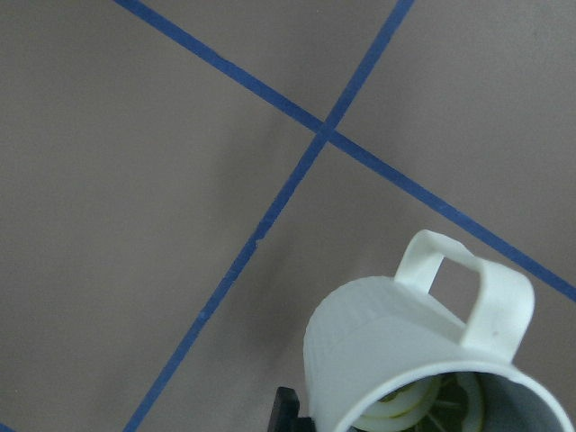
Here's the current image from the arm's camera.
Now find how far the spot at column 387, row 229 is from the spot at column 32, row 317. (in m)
0.312 m.
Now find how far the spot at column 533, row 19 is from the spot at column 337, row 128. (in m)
0.156 m.
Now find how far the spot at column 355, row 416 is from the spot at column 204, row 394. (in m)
0.283 m.
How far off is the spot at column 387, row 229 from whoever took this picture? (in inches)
13.1 in.
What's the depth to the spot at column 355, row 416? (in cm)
12.5 cm.
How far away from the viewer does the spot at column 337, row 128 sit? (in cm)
31.8 cm.
